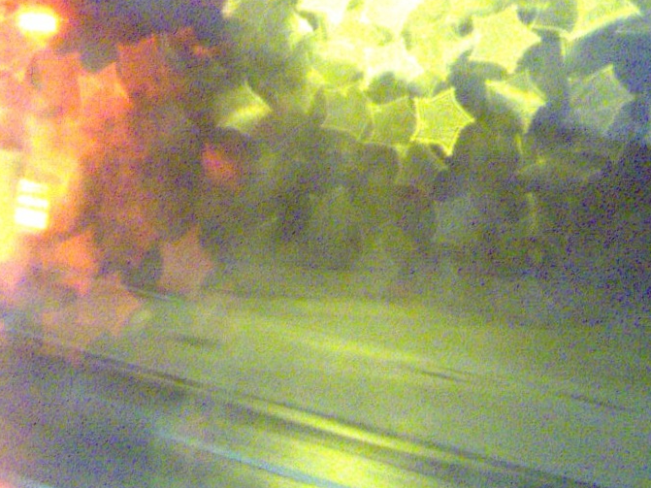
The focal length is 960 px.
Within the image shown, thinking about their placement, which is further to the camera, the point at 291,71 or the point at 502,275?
the point at 291,71

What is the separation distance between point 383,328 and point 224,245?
898cm

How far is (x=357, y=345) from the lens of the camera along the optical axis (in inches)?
464

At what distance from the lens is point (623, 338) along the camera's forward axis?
1697 centimetres

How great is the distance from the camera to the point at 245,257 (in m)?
21.0

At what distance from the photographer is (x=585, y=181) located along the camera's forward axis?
43.9 metres

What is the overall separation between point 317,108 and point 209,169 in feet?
34.3

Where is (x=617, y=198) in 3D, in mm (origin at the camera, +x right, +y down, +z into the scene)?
(12626, -1977, 43740)

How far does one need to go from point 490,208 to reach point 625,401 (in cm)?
2777

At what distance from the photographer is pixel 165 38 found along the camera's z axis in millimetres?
33717

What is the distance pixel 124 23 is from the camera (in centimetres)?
3290

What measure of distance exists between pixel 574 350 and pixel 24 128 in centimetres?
920

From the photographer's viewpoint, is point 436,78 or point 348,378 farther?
point 436,78

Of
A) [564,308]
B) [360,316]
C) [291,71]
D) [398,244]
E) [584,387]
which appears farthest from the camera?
[291,71]

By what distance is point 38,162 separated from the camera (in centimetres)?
791

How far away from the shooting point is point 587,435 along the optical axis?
853cm

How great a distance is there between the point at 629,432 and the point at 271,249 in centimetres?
1524

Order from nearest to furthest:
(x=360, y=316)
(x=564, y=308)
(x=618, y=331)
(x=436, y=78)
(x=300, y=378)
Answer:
(x=300, y=378) < (x=360, y=316) < (x=618, y=331) < (x=564, y=308) < (x=436, y=78)

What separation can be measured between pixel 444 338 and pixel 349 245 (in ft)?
38.7

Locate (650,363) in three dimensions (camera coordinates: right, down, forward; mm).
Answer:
(4476, 1590, 14117)

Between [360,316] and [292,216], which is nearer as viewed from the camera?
[360,316]

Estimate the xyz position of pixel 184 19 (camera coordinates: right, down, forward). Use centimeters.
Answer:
(-526, -803, 3497)

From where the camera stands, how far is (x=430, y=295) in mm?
19708
